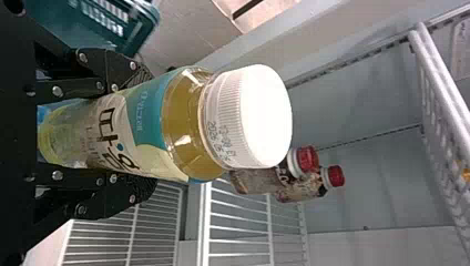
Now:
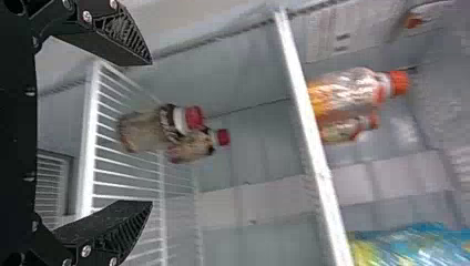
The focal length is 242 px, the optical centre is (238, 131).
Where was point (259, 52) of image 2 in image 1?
[382, 78]
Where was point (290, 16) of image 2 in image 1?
[431, 29]
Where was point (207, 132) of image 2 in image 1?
[320, 172]
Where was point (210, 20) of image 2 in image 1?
[323, 52]
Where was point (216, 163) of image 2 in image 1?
[327, 200]
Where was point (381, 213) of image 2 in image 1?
out of view
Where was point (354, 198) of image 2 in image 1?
out of view
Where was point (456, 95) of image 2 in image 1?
out of view
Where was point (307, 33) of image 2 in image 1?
[456, 46]
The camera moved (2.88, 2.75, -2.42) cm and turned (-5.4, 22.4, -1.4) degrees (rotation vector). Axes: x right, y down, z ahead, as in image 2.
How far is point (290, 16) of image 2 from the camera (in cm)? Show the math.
Same point in image 1: (431, 29)
Lens distortion: small
Without the rotation = (431, 29) rotated by (5.4, -22.4, 1.4) degrees = (315, 27)
Shift in x = 315 - 290 = 25 px
Pixels from centre = 315 - 238 = 77 px
Depth = (focal length * move right - pixels from centre * move ahead) / shift = (242 * 2.88 - 77 * (-2.42)) / 25 = (696.96 - (-186.34)) / 25 = 883.3 / 25 = 35.3 cm
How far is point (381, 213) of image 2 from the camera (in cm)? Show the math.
Same point in image 1: out of view, so can't triangulate
Depth ~ 51.7 cm
